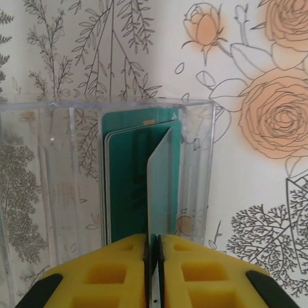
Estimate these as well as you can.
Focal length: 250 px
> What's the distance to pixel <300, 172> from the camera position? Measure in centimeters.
About 11 centimeters.
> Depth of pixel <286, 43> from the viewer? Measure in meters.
About 0.11 meters.
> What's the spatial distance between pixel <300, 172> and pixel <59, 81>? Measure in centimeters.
About 15 centimeters.
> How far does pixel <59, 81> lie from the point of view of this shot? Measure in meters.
About 0.16 meters.
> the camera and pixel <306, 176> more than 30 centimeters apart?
No.
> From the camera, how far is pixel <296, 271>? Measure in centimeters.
About 13 centimeters.
